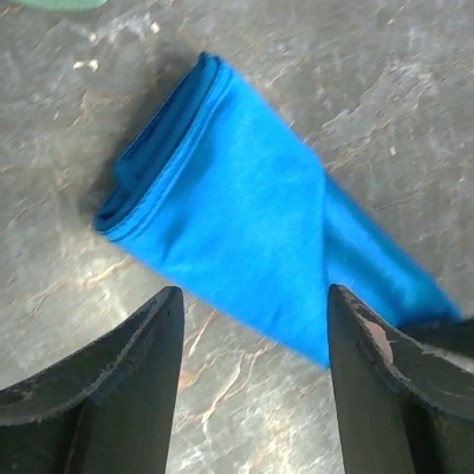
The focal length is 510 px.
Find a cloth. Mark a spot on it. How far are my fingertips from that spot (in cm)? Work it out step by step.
Where the fingertips would meet: pixel (253, 297), depth ≈ 14.9 cm
Cloth: pixel (228, 210), depth ≈ 22.6 cm
Ahead = object depth − fingertip depth = 22.6 − 14.9 = 7.7 cm
Right of the fingertips ≈ -1.2 cm
Down from the fingertips ≈ -2.9 cm
Distance = √(ahead² + right² + down²) = √(7.7² + (-1.2)² + (-2.9)²) = 8.3 cm
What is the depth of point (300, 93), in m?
0.264
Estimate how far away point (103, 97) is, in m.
0.205
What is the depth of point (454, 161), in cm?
35.4
